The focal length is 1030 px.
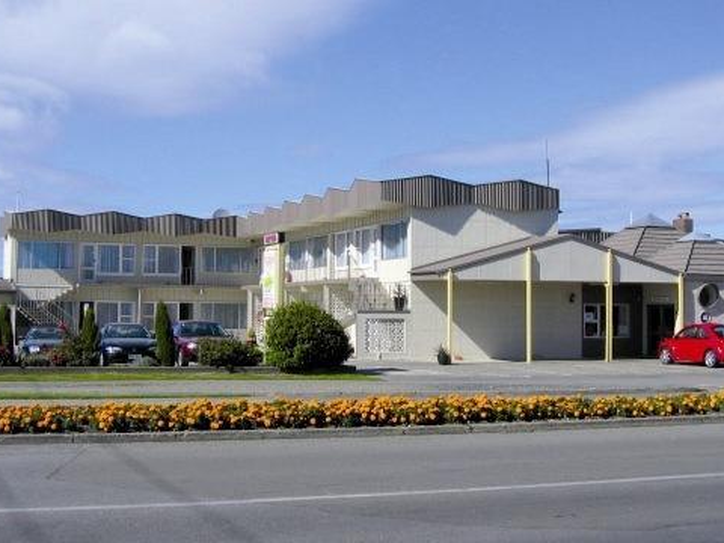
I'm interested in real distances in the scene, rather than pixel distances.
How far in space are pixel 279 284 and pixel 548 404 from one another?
16.7m

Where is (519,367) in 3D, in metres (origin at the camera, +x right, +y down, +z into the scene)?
(5.25, 3.19, 34.18)

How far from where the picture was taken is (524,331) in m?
38.8

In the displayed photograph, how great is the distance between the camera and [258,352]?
95.4ft

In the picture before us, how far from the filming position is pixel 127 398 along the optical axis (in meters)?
20.9

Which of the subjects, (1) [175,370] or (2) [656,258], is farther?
(2) [656,258]

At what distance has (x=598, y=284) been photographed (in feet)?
129

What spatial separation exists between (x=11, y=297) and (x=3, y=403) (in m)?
34.2

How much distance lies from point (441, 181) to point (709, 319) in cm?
1212

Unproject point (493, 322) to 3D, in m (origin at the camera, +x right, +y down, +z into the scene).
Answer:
(4.92, 1.89, 38.29)

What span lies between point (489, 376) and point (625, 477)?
18.0 metres

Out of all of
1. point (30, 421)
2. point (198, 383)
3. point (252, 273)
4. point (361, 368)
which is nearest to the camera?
point (30, 421)

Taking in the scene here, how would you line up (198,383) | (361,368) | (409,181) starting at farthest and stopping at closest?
1. (409,181)
2. (361,368)
3. (198,383)

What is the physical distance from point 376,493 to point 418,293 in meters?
27.0

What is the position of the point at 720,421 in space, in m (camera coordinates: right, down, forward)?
(5.97, 2.50, 16.97)

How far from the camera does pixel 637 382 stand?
89.0 ft

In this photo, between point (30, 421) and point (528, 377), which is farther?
point (528, 377)

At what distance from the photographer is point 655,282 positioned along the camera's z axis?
1525 inches

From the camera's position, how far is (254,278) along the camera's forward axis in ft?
189

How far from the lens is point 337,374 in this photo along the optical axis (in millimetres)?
28667

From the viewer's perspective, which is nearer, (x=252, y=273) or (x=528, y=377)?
(x=528, y=377)

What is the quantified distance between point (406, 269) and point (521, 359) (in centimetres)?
544

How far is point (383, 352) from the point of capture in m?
37.2
